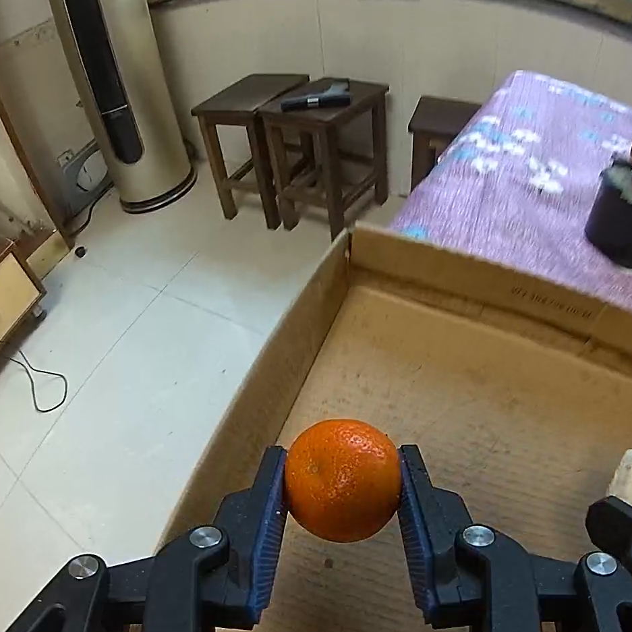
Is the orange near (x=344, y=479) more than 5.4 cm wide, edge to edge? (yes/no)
No.

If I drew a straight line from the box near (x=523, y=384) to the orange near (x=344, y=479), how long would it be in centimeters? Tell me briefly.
Straight-line distance, the box near (x=523, y=384) to the orange near (x=344, y=479): 11.9 cm.

